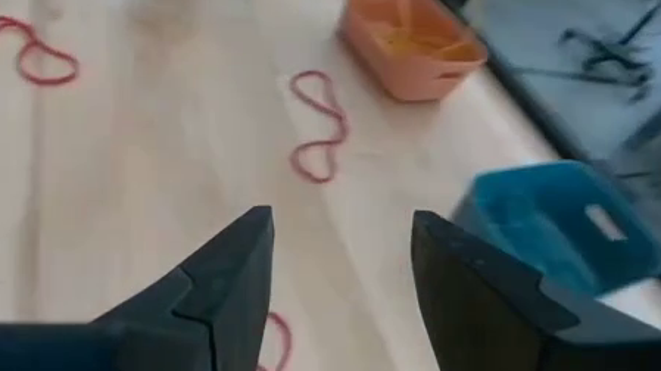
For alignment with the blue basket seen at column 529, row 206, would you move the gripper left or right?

right

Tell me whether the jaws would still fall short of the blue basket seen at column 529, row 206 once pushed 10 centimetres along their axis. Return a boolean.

true

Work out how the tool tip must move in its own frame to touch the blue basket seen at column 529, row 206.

17.6 centimetres to the right, 13.1 centimetres down and 25.4 centimetres forward

